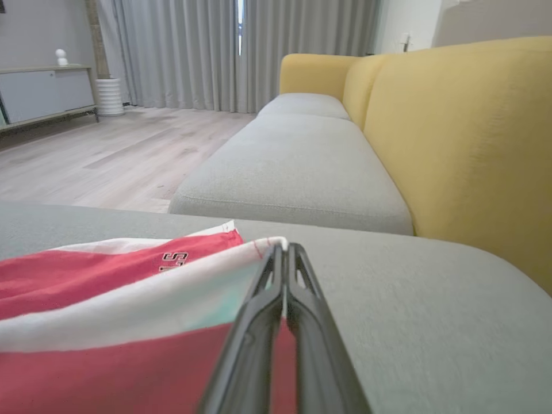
the plump yellow backrest near (487, 144) observed depth - 0.5m.
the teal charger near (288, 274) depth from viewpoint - Teal charger not found.
pale wood-plank floor (x, y) - (84, 149)
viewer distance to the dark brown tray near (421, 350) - No dark brown tray in view.
